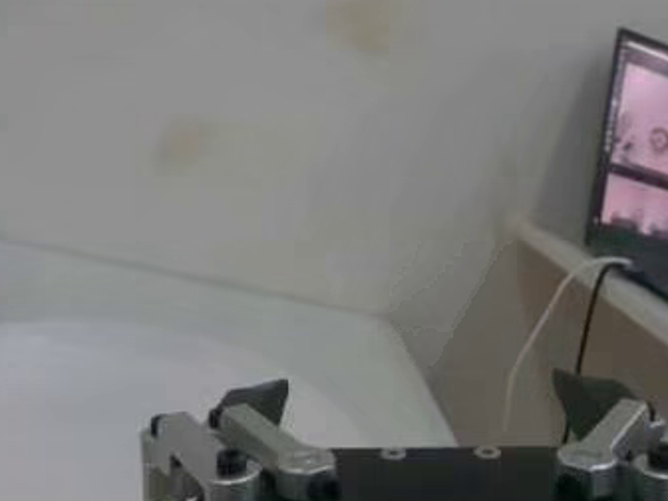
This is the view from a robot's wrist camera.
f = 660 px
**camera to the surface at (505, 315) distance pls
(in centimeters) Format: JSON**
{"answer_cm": 82.8}

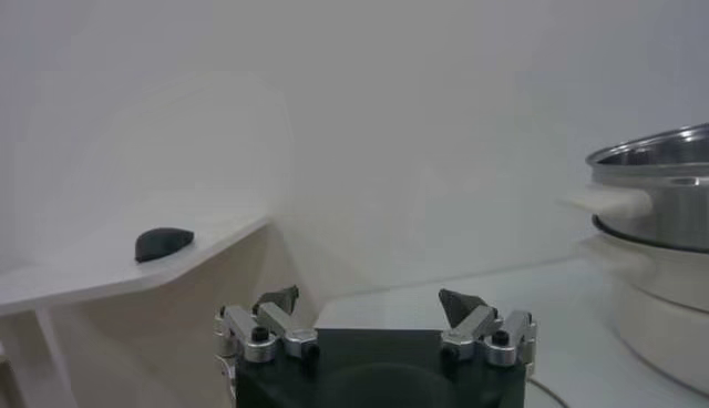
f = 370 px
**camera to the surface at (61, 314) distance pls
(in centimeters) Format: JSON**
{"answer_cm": 88.8}

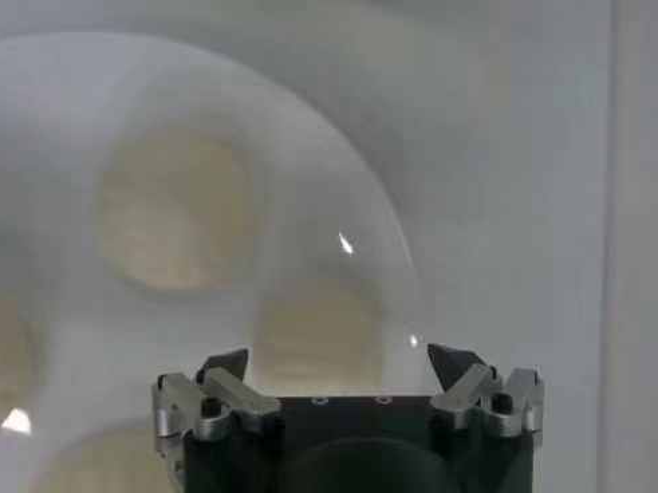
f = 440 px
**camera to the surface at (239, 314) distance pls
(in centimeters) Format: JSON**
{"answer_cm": 24.6}

